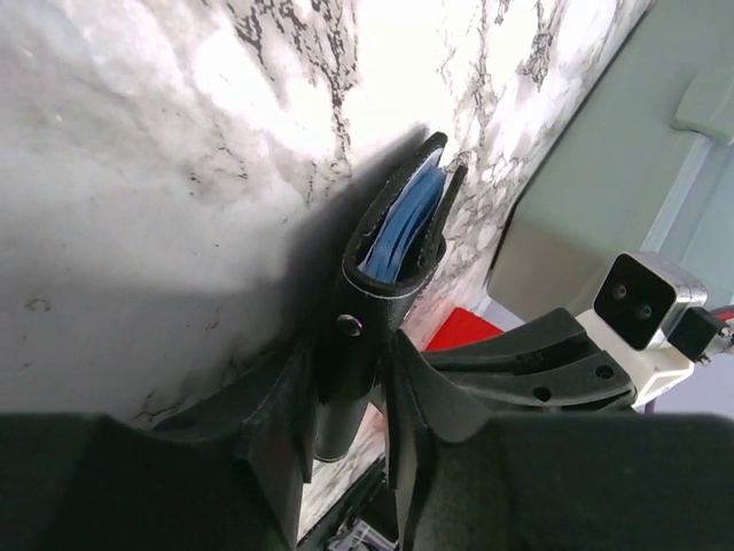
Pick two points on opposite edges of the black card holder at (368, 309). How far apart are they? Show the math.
True size ≈ 2.1 cm
Edge pixels: (337, 275), (408, 310)
Size in pixels = √((408 − 337)² + (310 − 275)²) = 79 px
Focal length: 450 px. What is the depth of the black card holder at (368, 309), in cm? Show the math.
Distance = focal length × true size / size in pixels = 450 × 2.1 / 79 = 12.0 cm
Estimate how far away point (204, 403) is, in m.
0.084
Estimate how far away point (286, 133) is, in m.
0.089
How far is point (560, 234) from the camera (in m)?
0.397
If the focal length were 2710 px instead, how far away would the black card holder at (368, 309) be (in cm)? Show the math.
Distance = focal length × true size / size in pixels = 2710 × 2.1 / 79 = 72.0 cm
